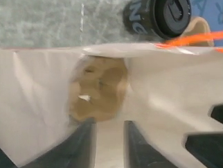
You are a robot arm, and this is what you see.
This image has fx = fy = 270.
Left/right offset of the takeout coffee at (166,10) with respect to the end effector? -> Right 0.074 m.
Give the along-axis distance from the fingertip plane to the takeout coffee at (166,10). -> 0.283 m.
